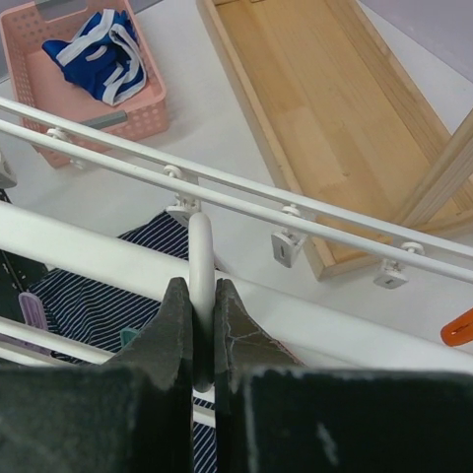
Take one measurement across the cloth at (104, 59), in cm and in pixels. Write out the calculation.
Physical span ≈ 12.6 cm
Opposite edges: (67, 81), (136, 42)
Span in the image = √((136 − 67)² + (81 − 42)²) = 79 px
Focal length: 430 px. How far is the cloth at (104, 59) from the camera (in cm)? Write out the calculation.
Distance = focal length × physical span / span in the image = 430 × 12.6 / 79 = 68.6 cm
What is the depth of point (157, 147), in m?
0.66
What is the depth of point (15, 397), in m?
0.03
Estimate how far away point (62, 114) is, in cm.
69.4
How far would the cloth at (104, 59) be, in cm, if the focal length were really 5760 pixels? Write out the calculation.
Distance = focal length × physical span / span in the image = 5760 × 12.6 / 79 = 918.7 cm
